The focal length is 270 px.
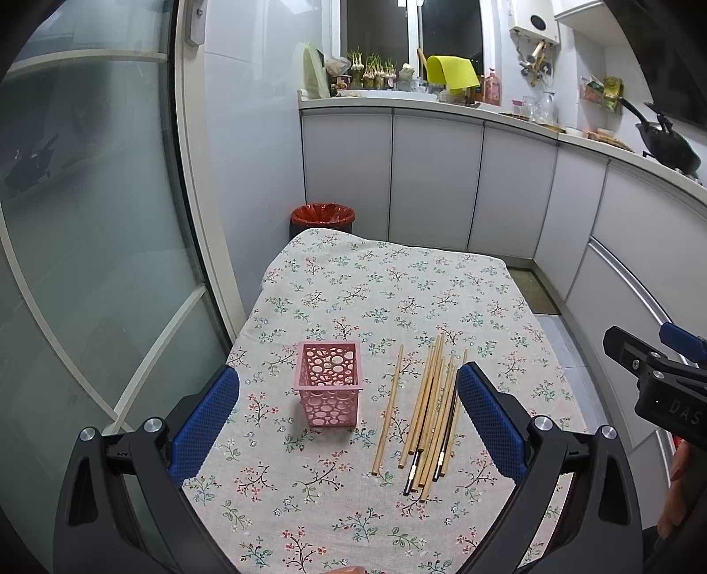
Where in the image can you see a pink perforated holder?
(328, 385)

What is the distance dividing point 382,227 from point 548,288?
2.878 feet

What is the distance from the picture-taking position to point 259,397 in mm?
372

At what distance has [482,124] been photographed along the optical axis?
0.88 meters

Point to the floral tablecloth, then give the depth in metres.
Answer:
(385, 291), 0.586 metres

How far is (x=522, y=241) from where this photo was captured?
115.1 centimetres

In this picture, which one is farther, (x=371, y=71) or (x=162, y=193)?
(x=371, y=71)

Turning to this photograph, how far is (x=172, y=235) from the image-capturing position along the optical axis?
31.5cm

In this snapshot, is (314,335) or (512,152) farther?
(512,152)

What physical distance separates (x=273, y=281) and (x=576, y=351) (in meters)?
1.11

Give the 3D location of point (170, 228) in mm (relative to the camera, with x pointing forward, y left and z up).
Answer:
(309, 244, 88)

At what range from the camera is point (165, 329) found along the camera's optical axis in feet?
1.00

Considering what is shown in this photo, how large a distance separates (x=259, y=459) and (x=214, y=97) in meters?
0.71

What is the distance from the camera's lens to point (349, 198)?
3.877ft

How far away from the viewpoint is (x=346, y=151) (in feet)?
3.48

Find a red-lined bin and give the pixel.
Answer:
(323, 217)

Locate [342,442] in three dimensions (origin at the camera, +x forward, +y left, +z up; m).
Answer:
(0.318, 0.008, -0.197)

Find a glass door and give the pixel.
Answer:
[88,264]

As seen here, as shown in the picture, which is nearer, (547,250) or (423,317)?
(423,317)

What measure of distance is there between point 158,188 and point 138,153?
0.06 meters

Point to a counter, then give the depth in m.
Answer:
(442, 106), 0.867 m

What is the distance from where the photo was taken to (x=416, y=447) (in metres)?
0.30
